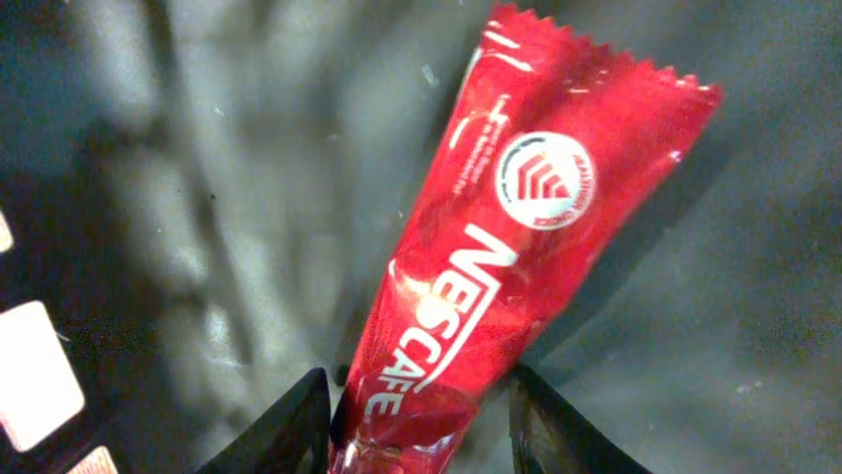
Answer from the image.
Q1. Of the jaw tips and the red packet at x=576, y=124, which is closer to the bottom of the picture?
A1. The jaw tips.

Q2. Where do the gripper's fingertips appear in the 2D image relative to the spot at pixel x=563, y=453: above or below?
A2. Above.

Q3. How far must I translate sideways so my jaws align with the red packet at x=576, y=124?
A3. 2.3cm to the right.

